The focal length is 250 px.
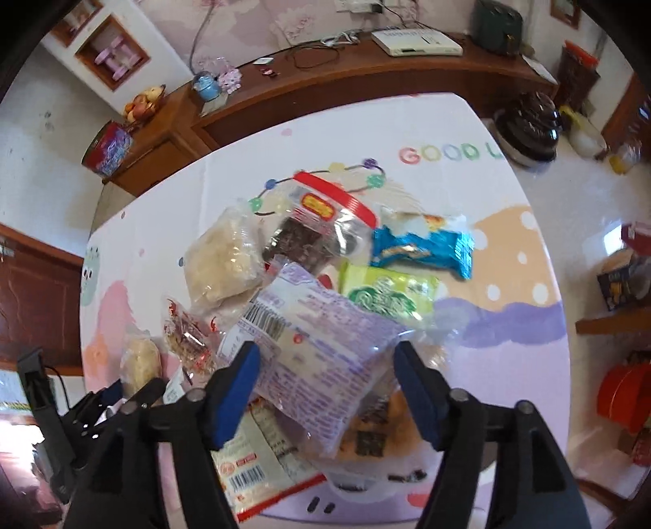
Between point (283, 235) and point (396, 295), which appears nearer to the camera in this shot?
point (396, 295)

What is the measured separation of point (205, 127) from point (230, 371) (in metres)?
1.111

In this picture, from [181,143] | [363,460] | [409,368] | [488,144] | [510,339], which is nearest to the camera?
[409,368]

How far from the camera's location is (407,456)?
0.368ft

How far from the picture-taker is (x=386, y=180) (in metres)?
0.199

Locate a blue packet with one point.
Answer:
(423, 248)

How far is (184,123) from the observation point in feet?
2.385

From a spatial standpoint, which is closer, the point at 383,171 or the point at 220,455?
the point at 220,455

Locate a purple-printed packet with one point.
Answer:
[321, 346]

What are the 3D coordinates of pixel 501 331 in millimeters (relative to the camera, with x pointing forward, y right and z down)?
(152, 133, 38)

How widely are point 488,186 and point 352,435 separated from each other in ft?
0.729

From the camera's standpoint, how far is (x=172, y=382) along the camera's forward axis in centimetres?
19.1

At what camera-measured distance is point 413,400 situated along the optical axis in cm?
8.0

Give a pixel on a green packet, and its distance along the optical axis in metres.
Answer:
[387,293], 0.162 metres

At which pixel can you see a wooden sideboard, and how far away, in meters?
(366, 77), 0.697 meters

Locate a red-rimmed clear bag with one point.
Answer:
(325, 219)

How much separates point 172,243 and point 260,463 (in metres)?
0.238

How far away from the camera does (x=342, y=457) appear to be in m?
0.124

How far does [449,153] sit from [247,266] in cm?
20.4

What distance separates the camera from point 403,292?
0.159m

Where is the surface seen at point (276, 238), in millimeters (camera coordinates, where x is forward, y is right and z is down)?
(187, -39, -32)

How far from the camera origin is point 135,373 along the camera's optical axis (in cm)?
18.4
